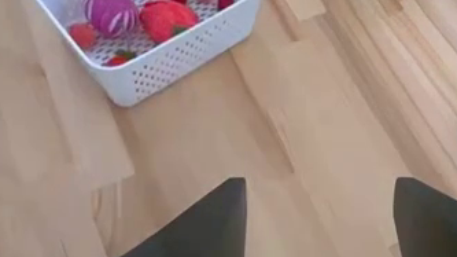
Measuring the gap starting at the magenta ball and ending at the gripper, which direction would the ruler point, from the camera's view, right or left? Format: JSON
=> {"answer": "right"}
Which side of centre would the magenta ball appear on in a copy of this photo wrongly mirrored left-to-right once, left or right? Format: JSON
=> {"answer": "right"}
